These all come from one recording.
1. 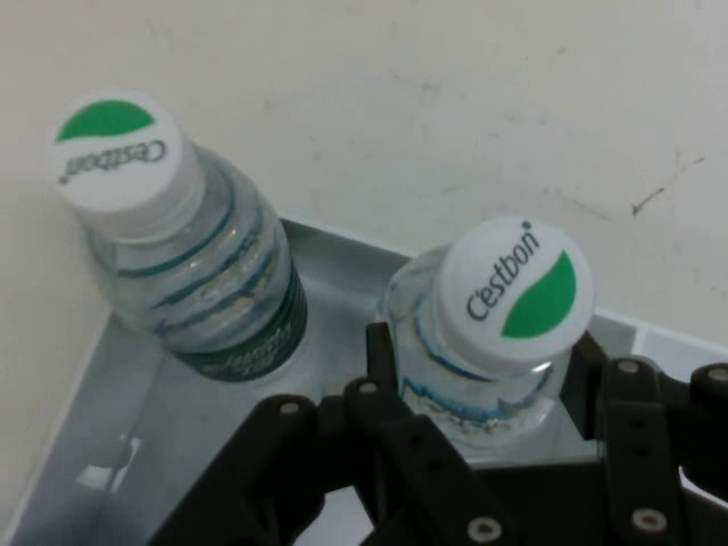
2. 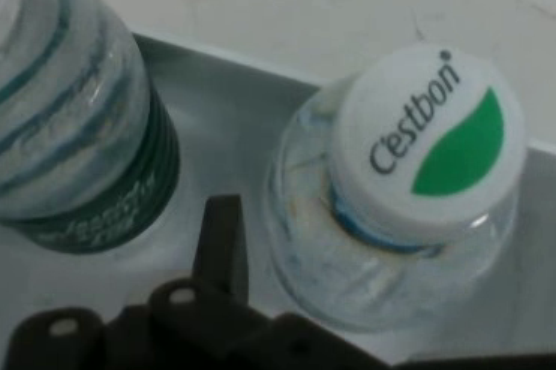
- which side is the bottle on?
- Left
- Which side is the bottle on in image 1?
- Left
